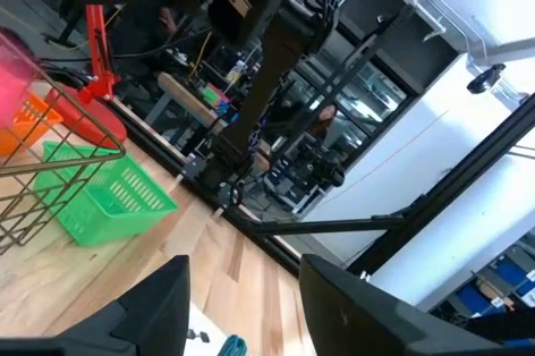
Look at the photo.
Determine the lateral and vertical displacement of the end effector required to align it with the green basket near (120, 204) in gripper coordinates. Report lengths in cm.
Shift 14.1 centimeters to the left and 11.1 centimeters down.
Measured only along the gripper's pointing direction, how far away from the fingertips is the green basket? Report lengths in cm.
37.4 centimeters ahead.
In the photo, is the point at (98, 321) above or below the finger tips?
In the photo, the point at (98, 321) is below the finger tips.
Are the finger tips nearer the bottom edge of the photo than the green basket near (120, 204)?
Yes.
